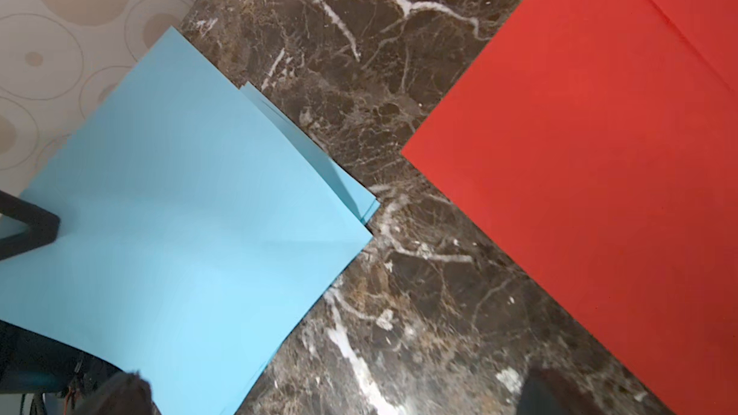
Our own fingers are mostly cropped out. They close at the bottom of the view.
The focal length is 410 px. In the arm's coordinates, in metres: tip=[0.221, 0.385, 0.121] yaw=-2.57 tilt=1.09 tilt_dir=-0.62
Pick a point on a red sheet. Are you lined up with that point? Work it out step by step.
Red sheet: at (597, 149)
Spot straight below the gripper: (483, 398)
Error right in the picture ≈ 0.067 m
Error up in the picture ≈ 0.091 m
Picture right, in the arm's axes = (cos(yaw), sin(yaw)) = (cos(-2.57), sin(-2.57)) = (-0.841, -0.541)
Picture up, in the arm's axes = (-sin(yaw), cos(yaw)) = (0.541, -0.841)
Move = error right * picture right + error up * picture up = 0.067 * (-0.841, -0.541) + 0.091 * (0.541, -0.841) = (-0.007, -0.113) m
New position = tip + move = (0.221, 0.385) + (-0.007, -0.113) = (0.214, 0.272) m
Length of the move = sqrt((-0.007)^2 + (-0.113)^2) = 0.113 m
Lined up (within 0.02 m)? 0.113 >= 0.02, so no
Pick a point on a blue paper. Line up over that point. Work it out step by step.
Blue paper: at (206, 240)
Spot straight below the gripper: (483, 398)
Error right in the picture ≈ -0.145 m
Error up in the picture ≈ 0.081 m
Picture right, in the arm's axes = (cos(yaw), sin(yaw)) = (cos(-2.57), sin(-2.57)) = (-0.841, -0.541)
Picture up, in the arm's axes = (-sin(yaw), cos(yaw)) = (0.541, -0.841)
Move = error right * picture right + error up * picture up = -0.145 * (-0.841, -0.541) + 0.081 * (0.541, -0.841) = (0.166, 0.010) m
New position = tip + move = (0.221, 0.385) + (0.166, 0.010) = (0.387, 0.395) m
Length of the move = sqrt(0.166^2 + 0.010^2) = 0.166 m
Lined up before the move (within 0.02 m)? 0.166 >= 0.02, so no
